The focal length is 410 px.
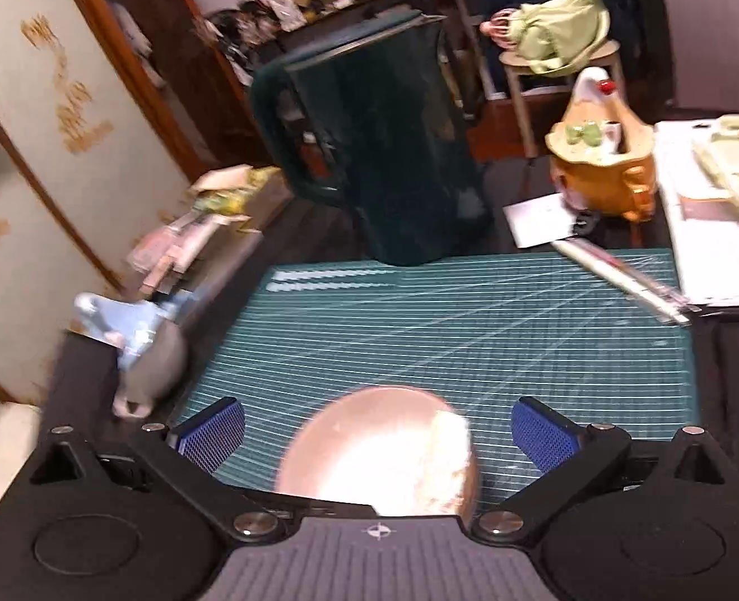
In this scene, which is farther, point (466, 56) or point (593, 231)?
point (466, 56)

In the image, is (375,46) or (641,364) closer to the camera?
(641,364)

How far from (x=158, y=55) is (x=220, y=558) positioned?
3.128 metres

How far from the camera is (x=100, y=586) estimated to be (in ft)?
0.115

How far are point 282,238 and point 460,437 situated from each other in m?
0.432

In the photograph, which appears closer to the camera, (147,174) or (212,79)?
(147,174)

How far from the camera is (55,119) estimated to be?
4.069 feet

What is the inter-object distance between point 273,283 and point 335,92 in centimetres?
24.8

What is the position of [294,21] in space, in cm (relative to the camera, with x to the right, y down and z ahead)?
(-39.8, -144.4, 178.5)

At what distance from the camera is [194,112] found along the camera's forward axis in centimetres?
243.3

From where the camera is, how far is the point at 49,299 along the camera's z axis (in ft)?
4.204

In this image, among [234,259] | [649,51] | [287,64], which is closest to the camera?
[287,64]

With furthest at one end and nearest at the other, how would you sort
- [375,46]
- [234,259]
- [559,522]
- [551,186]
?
1. [234,259]
2. [551,186]
3. [375,46]
4. [559,522]

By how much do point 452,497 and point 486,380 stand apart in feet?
0.426

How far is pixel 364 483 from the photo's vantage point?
235 millimetres

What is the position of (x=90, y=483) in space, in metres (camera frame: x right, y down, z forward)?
(-0.049, 0.032, 0.056)

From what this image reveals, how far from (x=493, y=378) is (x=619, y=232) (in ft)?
0.617

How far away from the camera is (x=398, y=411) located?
237 mm

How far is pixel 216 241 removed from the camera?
54.3 centimetres

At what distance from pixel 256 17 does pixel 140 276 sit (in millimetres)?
2055

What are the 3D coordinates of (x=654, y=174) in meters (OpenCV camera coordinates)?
(0.255, -0.114, 0.297)

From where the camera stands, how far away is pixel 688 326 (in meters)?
0.239

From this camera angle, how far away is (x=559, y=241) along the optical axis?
34.4 centimetres
